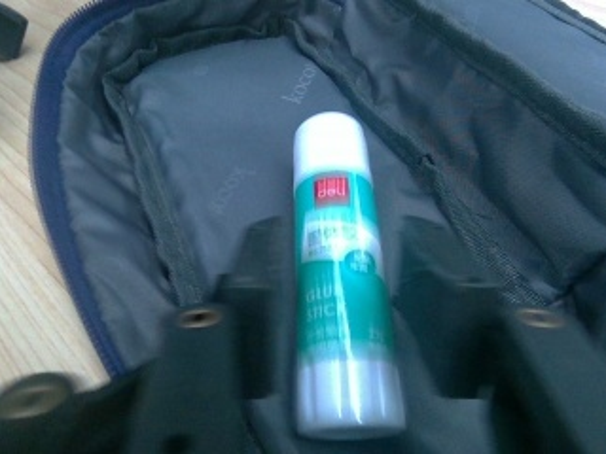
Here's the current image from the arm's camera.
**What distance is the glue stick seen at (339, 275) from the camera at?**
Looks like 0.09 meters.

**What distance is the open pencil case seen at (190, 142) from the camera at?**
Looks like 0.16 meters.

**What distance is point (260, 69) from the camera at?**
Looks like 0.19 meters.

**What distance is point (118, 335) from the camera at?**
Looks like 0.10 meters.

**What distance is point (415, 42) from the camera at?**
Looks like 0.16 meters.

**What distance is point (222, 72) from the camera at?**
Looks like 0.19 meters.

